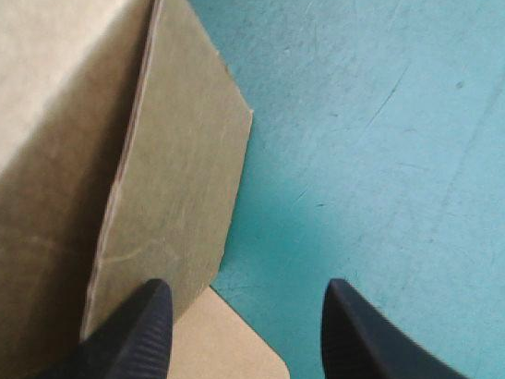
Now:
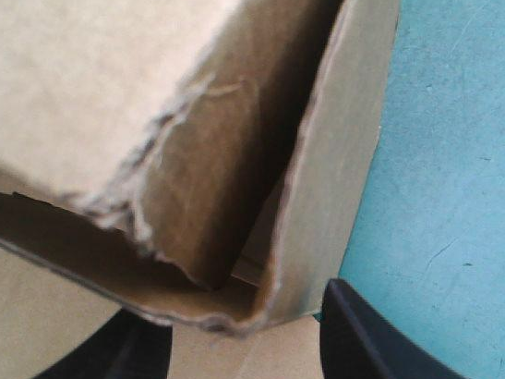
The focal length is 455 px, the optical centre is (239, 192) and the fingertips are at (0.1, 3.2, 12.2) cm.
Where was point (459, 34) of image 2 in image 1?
out of view
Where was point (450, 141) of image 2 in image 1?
[306, 100]
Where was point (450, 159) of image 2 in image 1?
[306, 116]
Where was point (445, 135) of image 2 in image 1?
[301, 95]
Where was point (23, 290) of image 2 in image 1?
out of view
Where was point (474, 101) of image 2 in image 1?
[325, 62]
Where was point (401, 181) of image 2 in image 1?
[266, 138]
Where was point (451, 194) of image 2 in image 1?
[307, 147]
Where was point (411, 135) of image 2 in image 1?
[273, 95]
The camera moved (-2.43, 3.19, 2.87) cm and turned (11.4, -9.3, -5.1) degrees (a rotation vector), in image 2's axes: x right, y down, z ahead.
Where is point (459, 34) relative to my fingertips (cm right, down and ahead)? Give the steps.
In image 1: out of view, so can't triangulate
Depth ≈ 25.7 cm
Right of the camera ≈ 12.3 cm
Down from the camera ≈ -8.8 cm
Offset = (right, down, depth) - fingertips = (12.3, -8.8, 25.7) - (0.1, 3.2, 12.2) = (12.2, -12.0, 13.5) cm
Is that point where the fingertips would close? no
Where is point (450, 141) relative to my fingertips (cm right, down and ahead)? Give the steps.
In image 1: (306, 100)
Lens distortion: small
With the camera's turn undone = (306, 100) rotated by (-11.4, 9.3, 5.1) degrees = (386, 200)
Disparity in x = 386 - 450 = -64 px
Pixels from centre = 386 - 239 = 147 px
Depth = (focal length * move right - pixels from centre * move ahead) / disparity = (455 * (-2.43) - 147 * 2.87) / (-64) = (-1105.65 - 421.89) / (-64) = -1527.54 / (-64) = 23.9 cm
Right of the camera = (x - centre x) * depth / focal length = (450 - 239) * 23.9 / 455 = 11.1 cm
Down from the camera = (y - centre y) * depth / focal length = (141 - 192) * 23.9 / 455 = -2.7 cm
Offset = (right, down, depth) - fingertips = (11.1, -2.7, 23.9) - (0.1, 3.2, 12.2) = (11.0, -5.9, 11.7) cm
Is that point where the fingertips would close? no
